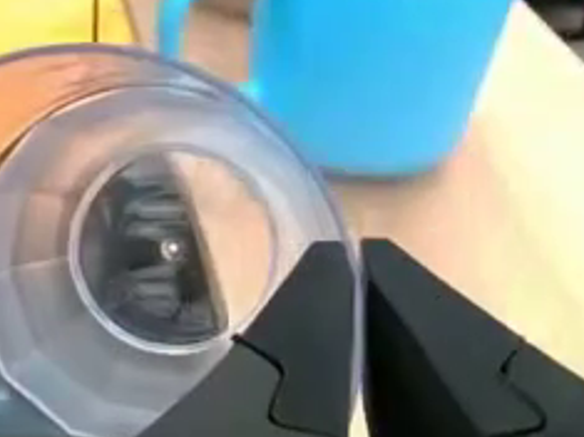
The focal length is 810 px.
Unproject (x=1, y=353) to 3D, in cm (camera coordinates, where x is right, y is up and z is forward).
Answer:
(-5.1, -2.4, 14.3)

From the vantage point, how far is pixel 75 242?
0.15m

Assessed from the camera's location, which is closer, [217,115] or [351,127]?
[217,115]

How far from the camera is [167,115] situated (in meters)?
0.14

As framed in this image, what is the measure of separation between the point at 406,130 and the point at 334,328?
0.21 m

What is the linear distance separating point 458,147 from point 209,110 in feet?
0.61

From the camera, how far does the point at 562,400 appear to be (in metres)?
0.06

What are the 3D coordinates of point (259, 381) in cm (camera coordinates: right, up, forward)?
(-0.3, -1.3, 6.8)

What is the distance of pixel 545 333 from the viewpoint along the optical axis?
0.25 m

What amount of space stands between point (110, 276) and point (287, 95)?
0.454 ft

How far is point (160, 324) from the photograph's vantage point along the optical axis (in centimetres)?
15.1

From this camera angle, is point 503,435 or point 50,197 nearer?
point 503,435

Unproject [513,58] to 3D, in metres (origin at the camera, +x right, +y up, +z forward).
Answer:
(0.099, 0.072, 0.356)

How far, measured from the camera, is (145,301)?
5.95 inches

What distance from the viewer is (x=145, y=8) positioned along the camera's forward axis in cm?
35.8

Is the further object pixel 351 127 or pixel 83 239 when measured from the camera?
pixel 351 127

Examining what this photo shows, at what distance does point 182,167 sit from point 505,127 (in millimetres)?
204

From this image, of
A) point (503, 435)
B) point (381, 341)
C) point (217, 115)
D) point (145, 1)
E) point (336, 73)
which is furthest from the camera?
point (145, 1)

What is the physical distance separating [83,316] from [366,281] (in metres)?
0.07

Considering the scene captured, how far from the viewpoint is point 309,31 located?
0.822 feet

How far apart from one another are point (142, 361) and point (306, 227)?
39mm

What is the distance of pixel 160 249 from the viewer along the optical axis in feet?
0.50

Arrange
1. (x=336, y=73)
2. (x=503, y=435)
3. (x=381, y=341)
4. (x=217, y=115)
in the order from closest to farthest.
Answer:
(x=503, y=435) → (x=381, y=341) → (x=217, y=115) → (x=336, y=73)
